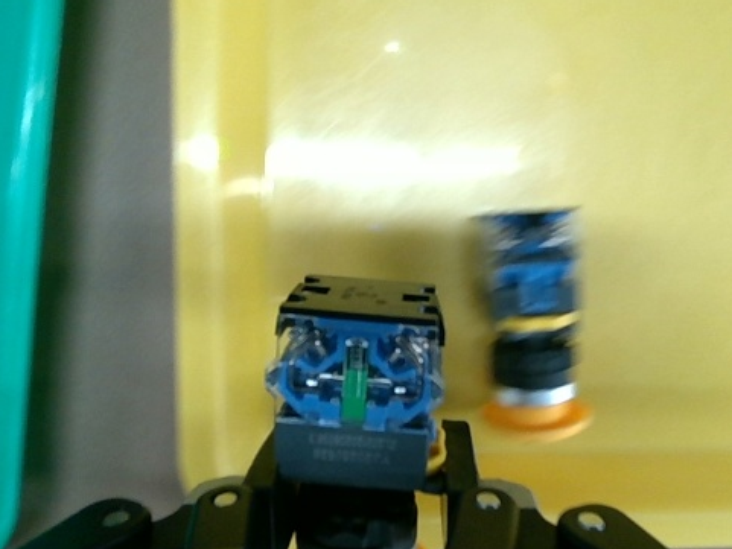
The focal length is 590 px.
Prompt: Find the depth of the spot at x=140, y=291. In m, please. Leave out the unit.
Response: 0.229

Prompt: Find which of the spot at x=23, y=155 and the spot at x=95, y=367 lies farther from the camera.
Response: spot at x=95, y=367

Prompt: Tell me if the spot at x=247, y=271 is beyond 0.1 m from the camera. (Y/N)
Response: Y

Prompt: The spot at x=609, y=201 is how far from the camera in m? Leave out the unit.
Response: 0.219

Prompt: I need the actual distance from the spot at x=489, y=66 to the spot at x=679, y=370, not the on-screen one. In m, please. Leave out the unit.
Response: 0.141

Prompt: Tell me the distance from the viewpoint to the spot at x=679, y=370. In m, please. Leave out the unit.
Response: 0.226

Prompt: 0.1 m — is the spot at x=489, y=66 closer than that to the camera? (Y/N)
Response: N

